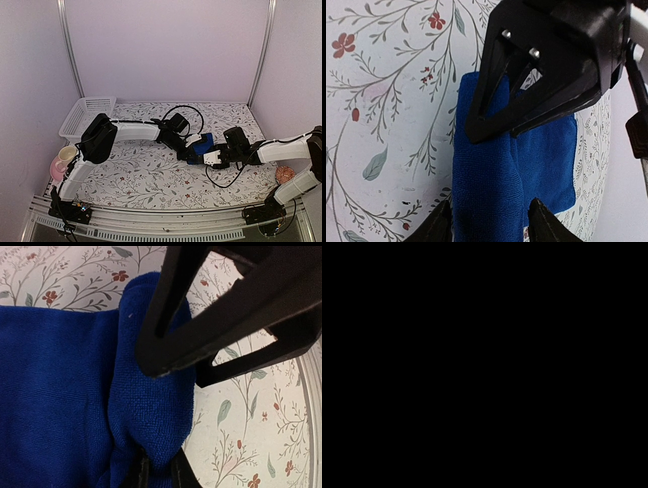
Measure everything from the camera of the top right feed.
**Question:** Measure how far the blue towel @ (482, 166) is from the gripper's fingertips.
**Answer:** 26 millimeters.

